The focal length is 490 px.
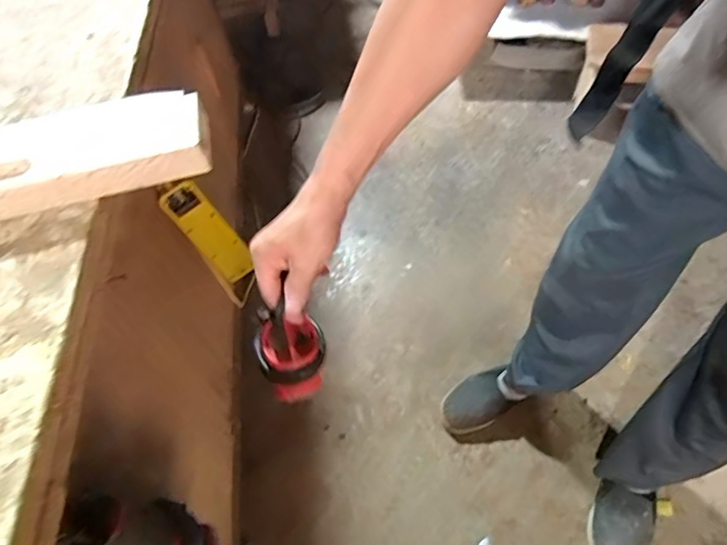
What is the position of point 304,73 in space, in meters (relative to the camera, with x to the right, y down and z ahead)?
(-0.245, -0.825, 2.041)

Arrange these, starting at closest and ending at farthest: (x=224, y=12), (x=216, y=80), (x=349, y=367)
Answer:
(x=349, y=367), (x=216, y=80), (x=224, y=12)

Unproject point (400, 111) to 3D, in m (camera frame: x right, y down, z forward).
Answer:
(0.032, -0.140, 0.427)

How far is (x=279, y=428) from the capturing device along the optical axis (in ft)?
3.657

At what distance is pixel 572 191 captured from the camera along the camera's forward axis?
4.866 ft

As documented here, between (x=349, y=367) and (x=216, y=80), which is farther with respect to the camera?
(x=216, y=80)

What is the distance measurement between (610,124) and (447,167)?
65.5 centimetres

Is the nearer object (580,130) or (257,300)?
(580,130)

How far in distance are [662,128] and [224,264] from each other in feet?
2.250

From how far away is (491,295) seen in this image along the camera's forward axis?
128.5 cm

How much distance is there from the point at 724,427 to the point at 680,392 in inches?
3.01

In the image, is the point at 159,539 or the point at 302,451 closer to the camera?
the point at 159,539

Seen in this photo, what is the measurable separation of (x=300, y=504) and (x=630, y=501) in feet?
2.099

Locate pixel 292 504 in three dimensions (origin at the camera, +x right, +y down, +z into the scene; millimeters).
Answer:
(-146, 481, 1017)

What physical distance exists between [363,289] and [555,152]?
31.54 inches

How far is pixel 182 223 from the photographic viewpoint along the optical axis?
82.4 centimetres

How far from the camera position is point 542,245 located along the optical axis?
1362mm

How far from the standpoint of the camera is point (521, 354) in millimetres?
1031

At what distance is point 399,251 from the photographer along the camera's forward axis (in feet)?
4.572

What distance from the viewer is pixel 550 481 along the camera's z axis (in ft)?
3.283

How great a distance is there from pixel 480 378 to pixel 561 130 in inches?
39.05

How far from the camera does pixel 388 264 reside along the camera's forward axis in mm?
1362

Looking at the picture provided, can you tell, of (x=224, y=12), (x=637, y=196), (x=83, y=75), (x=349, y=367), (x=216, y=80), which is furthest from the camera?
(x=224, y=12)
